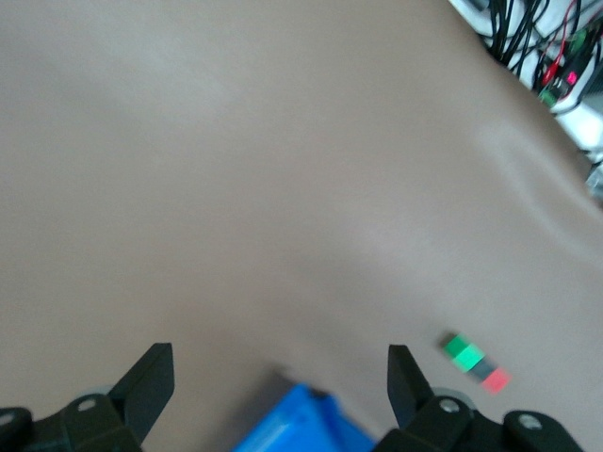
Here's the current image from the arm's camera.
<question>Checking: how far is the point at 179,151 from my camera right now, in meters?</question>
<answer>0.479 meters.</answer>
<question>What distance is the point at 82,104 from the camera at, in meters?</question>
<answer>0.450 meters.</answer>
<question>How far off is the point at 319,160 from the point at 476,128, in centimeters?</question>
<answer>24.3 centimeters.</answer>
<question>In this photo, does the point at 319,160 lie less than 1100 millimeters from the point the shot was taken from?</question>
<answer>Yes.</answer>
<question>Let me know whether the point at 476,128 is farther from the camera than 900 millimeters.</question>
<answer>No.</answer>
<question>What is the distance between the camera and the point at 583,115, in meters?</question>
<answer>0.544 meters.</answer>
